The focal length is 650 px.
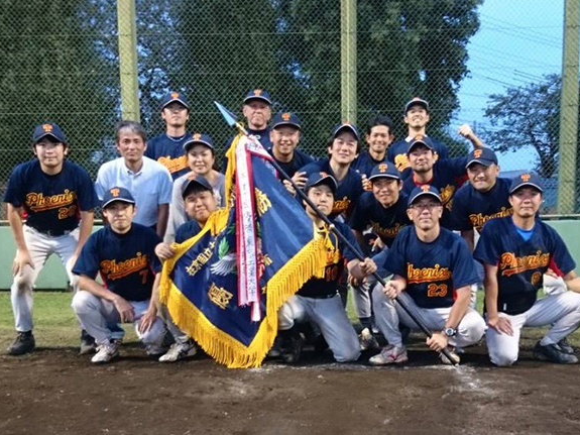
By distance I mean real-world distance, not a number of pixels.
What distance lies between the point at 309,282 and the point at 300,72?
3.62m

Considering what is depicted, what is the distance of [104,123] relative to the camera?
802 cm

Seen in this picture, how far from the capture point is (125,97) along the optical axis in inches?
305

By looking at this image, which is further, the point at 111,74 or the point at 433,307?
the point at 111,74

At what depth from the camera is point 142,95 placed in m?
7.88

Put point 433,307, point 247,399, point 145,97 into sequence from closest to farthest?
point 247,399 → point 433,307 → point 145,97

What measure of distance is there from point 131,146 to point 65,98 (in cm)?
311

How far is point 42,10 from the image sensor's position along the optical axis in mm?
8002

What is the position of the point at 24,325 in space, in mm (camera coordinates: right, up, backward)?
(-2155, -877, -5287)

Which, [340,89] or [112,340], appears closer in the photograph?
[112,340]

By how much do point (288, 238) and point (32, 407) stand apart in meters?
2.00

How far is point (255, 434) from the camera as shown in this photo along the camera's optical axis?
3.33 m

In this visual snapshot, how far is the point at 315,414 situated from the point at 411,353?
1666 mm

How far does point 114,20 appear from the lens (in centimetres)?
789

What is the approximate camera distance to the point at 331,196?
192 inches

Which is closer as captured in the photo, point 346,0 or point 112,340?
point 112,340

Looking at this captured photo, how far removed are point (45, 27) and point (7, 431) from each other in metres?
5.85

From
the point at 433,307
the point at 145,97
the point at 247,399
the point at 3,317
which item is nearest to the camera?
the point at 247,399

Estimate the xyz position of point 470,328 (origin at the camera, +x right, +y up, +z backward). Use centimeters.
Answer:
(128, -79, -460)

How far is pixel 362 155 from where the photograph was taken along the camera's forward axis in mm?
5964

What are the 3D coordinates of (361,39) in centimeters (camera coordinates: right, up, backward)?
(85, 210, -768)

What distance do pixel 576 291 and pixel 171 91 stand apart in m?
5.15

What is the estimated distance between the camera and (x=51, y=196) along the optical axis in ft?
17.5
